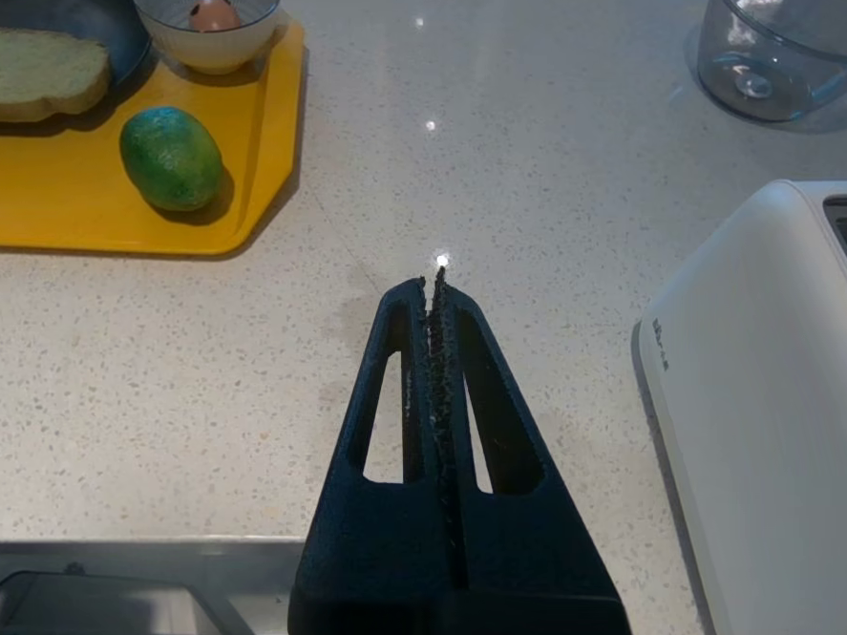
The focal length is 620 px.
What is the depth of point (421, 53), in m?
0.533
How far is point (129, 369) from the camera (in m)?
0.373
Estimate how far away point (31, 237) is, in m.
0.415
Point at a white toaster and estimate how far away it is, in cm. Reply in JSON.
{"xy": [807, 332], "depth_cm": 25.4}
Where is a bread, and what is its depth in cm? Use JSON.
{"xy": [1, 74], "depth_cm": 45.6}
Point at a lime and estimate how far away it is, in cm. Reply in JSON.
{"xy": [166, 143], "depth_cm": 39.4}
